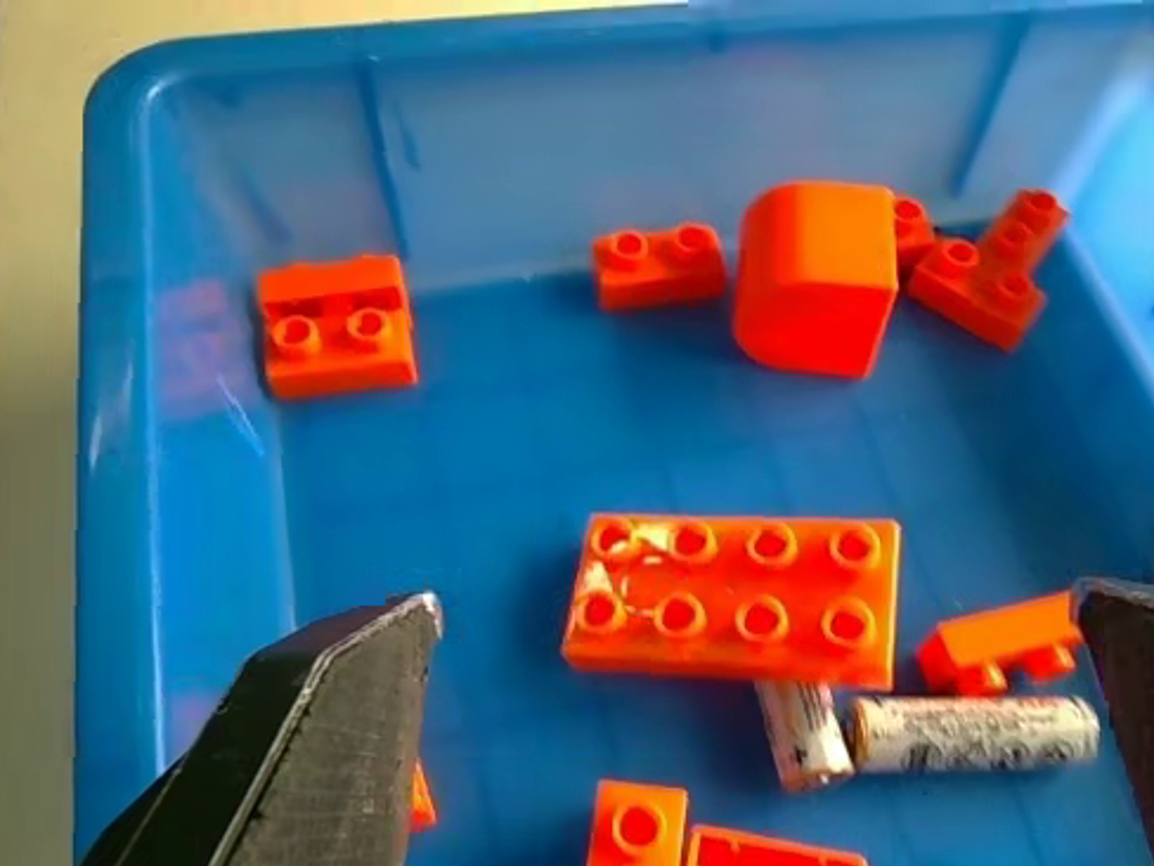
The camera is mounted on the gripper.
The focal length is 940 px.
the silver-grey AA battery located at x=902, y=734 length (cm):
4.9
estimated width of the silver-grey AA battery located at x=902, y=734 (cm):
1.3
the silver-grey AA battery located at x=902, y=734 depth (from camera) (cm):
17.6
